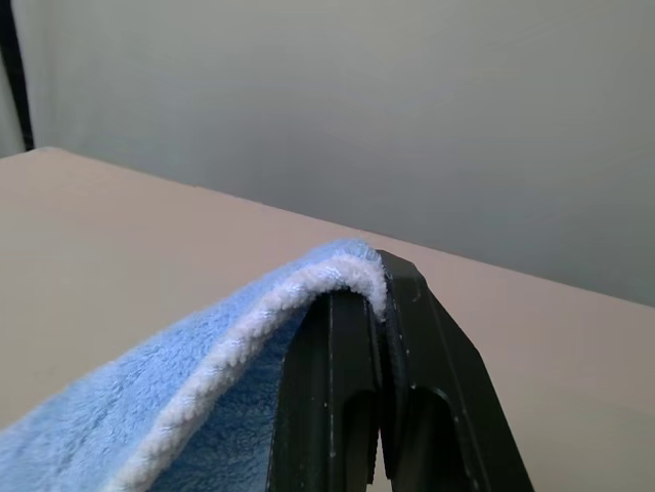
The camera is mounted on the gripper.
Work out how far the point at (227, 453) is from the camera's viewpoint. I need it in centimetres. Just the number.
9.6

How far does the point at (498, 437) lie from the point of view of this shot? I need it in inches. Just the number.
2.3

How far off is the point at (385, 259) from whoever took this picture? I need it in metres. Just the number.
0.083

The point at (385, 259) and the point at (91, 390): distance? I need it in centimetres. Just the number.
9.2

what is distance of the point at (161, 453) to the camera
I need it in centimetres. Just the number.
7.5

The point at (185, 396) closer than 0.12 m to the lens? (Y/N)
Y

